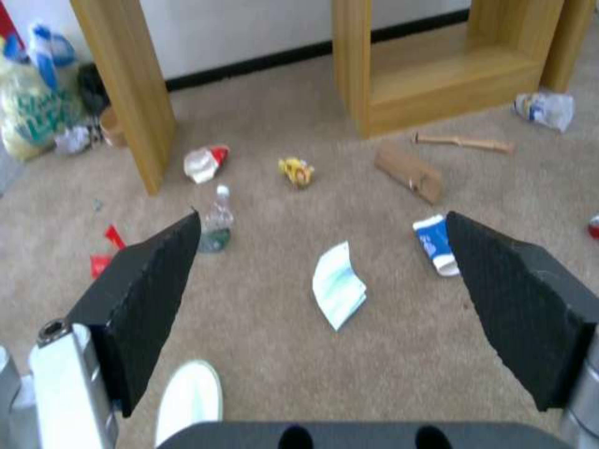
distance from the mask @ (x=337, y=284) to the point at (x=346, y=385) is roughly 142 mm
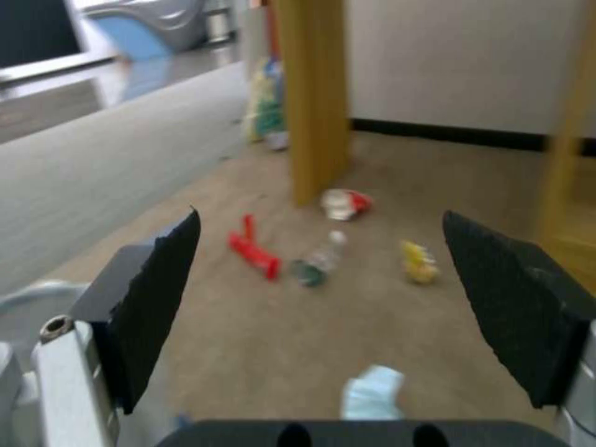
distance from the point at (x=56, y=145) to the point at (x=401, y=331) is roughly 2515 mm
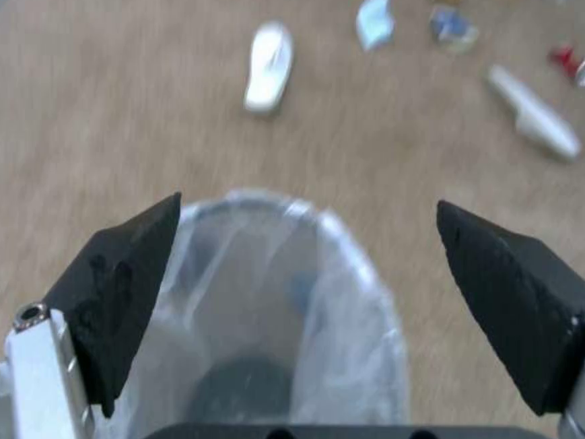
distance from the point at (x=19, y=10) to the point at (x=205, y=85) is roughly 552 mm
